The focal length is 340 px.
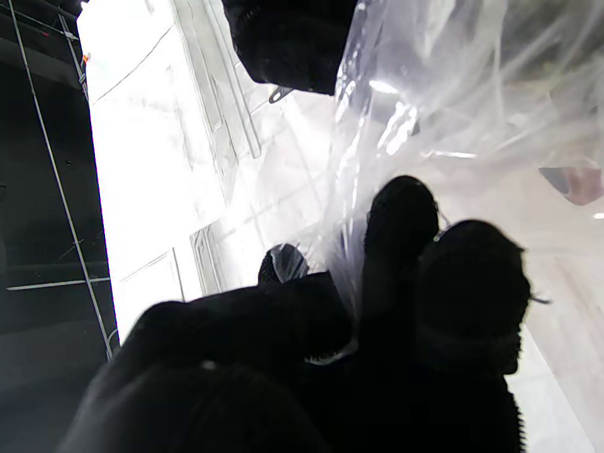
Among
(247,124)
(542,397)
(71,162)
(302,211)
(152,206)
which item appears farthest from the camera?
(71,162)

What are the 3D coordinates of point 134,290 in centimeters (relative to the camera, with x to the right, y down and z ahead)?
(-32.9, 12.7, 67.9)

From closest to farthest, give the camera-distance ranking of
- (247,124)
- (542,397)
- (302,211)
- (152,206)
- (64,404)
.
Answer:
1. (542,397)
2. (302,211)
3. (247,124)
4. (152,206)
5. (64,404)

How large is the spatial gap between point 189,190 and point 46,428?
1637 millimetres

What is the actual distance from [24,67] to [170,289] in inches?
88.32

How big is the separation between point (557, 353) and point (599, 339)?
1.66 inches

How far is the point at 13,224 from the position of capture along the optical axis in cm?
172.5

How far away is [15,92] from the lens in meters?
1.964

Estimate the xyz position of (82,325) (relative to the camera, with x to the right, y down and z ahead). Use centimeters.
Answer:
(-114.6, 51.8, 179.2)

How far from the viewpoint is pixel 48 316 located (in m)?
1.692

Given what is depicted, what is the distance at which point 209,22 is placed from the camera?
69.3cm

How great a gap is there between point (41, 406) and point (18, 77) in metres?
1.794

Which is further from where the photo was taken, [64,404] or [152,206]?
[64,404]

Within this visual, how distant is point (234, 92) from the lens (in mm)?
638

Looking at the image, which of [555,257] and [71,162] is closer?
[555,257]

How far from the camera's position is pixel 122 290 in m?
0.697

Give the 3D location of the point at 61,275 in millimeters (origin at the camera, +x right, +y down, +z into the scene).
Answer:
(-1254, 256, 1805)

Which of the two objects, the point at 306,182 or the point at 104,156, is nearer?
the point at 306,182

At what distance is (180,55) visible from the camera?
714 mm

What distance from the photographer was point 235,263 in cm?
57.9

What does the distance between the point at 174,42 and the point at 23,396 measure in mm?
1700

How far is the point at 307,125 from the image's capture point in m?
0.556

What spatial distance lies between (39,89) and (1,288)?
1228 mm
